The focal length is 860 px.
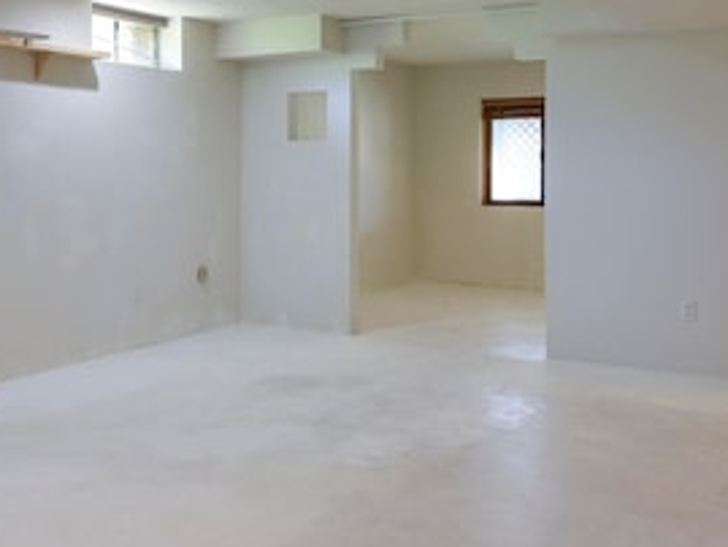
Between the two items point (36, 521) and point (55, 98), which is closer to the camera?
point (36, 521)

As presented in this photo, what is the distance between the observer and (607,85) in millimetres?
5271

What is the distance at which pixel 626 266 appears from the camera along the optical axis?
17.6ft

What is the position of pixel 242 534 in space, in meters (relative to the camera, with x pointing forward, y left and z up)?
(3.04, 0.41, -0.87)

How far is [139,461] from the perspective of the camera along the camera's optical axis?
374 centimetres

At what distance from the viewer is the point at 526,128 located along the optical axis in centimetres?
867

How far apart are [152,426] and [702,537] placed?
2.46 meters

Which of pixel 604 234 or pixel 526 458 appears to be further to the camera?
pixel 604 234

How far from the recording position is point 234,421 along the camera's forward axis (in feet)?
14.2

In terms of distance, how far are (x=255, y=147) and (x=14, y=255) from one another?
7.31ft

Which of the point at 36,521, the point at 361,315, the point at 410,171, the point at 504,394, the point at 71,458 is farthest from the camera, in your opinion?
the point at 410,171

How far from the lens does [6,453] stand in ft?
12.6

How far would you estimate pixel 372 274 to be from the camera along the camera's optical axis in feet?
28.4

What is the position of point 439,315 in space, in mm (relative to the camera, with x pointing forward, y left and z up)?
(7219, -625, -318)

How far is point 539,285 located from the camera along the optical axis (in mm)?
8607

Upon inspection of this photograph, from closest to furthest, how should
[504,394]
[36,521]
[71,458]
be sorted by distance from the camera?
1. [36,521]
2. [71,458]
3. [504,394]

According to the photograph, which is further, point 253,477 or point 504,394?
point 504,394

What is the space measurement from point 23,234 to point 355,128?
2.49 metres

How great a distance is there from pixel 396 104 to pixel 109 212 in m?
4.01

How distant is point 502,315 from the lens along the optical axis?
719 centimetres

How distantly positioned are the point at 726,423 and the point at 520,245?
4.52 m

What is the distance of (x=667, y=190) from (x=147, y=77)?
11.5 ft

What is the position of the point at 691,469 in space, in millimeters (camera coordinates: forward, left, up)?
(3659, -1337, -781)
